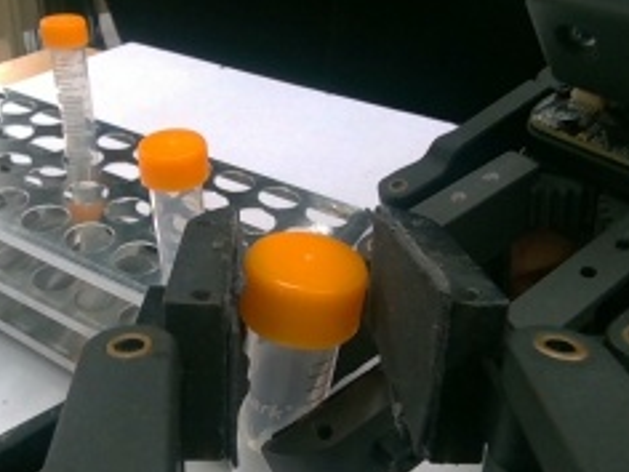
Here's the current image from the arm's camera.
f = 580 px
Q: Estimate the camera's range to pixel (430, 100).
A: 113.4 centimetres
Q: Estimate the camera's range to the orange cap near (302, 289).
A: 9.0 centimetres
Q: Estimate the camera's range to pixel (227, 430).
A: 7.8 centimetres
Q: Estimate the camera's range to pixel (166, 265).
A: 18.9 centimetres
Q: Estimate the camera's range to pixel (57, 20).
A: 25.8 centimetres
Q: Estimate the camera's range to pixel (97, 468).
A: 4.8 centimetres
